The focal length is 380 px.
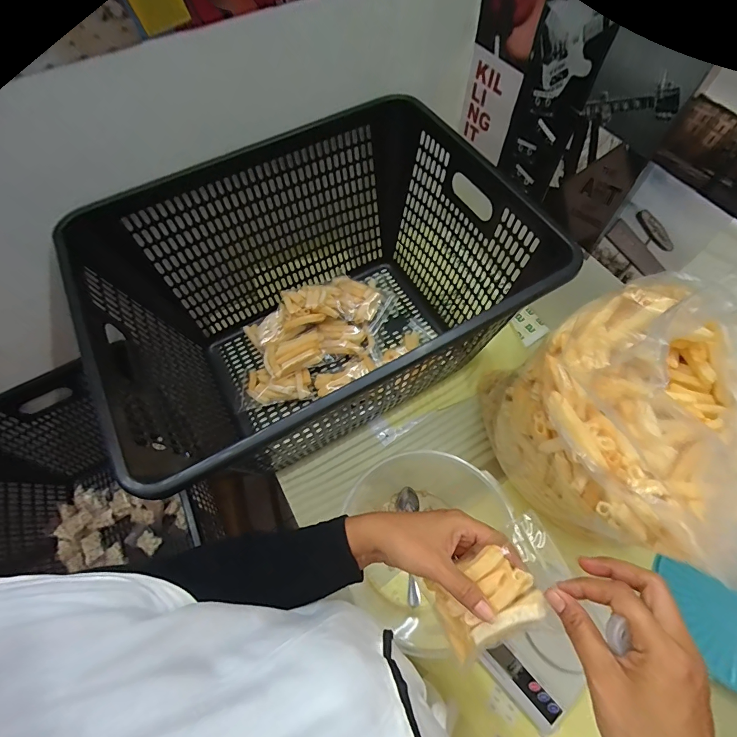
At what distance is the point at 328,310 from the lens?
2.422 feet

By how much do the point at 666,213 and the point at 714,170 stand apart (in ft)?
0.230

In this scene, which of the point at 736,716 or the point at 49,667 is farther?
the point at 736,716

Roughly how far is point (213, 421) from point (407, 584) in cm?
42.1

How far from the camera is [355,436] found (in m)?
0.690

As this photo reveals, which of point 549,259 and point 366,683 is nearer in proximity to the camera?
point 366,683

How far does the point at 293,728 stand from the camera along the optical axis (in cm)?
19.7

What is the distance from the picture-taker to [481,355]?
2.422 feet

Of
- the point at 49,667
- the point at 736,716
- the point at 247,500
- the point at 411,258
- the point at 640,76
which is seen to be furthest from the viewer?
the point at 247,500

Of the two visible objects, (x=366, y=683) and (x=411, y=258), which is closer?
(x=366, y=683)

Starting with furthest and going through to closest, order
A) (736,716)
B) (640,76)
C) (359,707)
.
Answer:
(736,716)
(640,76)
(359,707)

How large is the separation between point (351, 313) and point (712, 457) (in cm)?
55.3

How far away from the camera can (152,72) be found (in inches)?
20.09

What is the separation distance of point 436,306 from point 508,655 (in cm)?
58.9

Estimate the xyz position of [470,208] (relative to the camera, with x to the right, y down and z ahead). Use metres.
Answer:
(0.159, -0.250, 0.588)

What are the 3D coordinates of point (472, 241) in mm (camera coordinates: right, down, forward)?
(171, -209, 618)

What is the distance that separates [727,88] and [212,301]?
2.517 feet

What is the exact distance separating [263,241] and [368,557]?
22.52 inches

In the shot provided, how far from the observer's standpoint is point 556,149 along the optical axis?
578mm

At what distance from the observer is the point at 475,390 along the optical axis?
0.714 m

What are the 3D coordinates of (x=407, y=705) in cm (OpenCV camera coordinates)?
(2.6, 22.4, 25.0)

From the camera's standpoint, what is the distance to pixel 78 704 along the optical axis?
162 mm

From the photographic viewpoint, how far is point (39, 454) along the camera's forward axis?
821 mm
